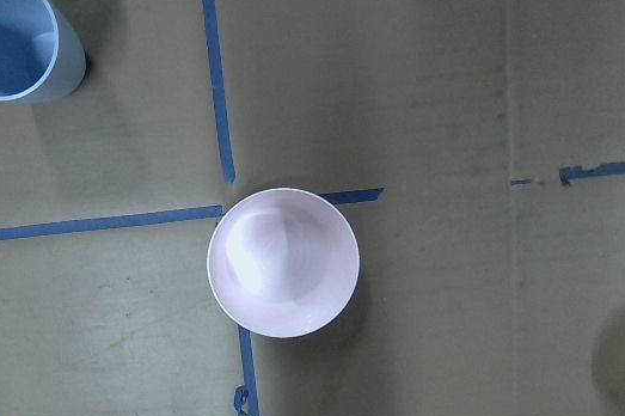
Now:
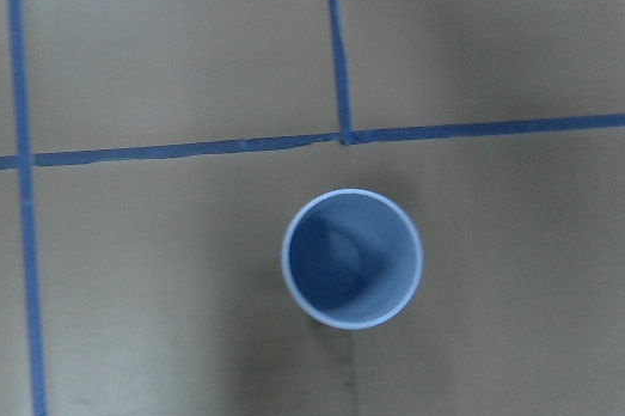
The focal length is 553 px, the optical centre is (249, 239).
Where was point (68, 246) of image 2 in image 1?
out of view
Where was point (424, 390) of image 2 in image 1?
[568, 119]
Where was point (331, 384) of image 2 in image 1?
[484, 116]
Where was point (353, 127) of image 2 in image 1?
out of view
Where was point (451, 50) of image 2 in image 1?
out of view
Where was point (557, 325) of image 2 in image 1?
out of view
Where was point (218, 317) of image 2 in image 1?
[382, 58]
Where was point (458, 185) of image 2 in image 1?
out of view
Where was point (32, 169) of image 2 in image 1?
out of view
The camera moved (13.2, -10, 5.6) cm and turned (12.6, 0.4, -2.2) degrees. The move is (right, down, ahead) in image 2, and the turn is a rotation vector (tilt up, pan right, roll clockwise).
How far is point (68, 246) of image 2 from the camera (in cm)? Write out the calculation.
In image 1: out of view, so can't triangulate
Depth ≈ 41.7 cm
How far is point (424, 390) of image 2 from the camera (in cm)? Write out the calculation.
In image 1: (568, 119)
Lens distortion: small
Without the rotation = (568, 119) rotated by (-12.6, -0.4, 2.2) degrees = (558, 255)
Parallax in y = 255 - 390 = -135 px
Pixels from centre = 255 - 239 = 16 px
Depth = (focal length * move down - pixels from centre * move ahead) / parallax = (553 * (-10) - 16 * 5.6) / (-135) = (-5530 - 89.6) / (-135) = -5619.6 / (-135) = 41.6 cm
